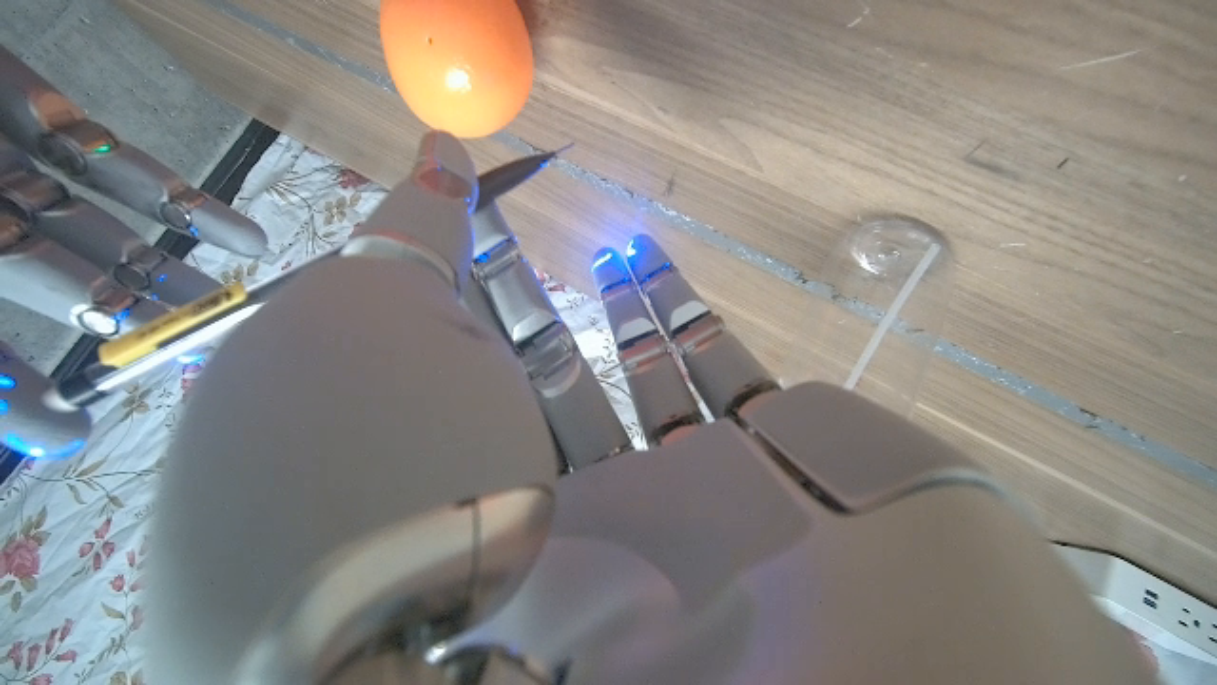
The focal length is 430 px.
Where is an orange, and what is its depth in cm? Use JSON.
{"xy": [459, 48], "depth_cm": 19.8}
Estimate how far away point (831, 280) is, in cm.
28.9
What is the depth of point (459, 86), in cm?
20.7
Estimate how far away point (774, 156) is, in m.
0.229
